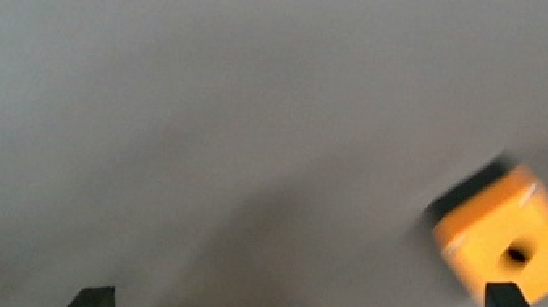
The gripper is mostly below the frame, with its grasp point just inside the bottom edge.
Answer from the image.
the orange box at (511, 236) left or right of hand:
right
fingers to the orange box forward along the gripper's axis:
259 mm
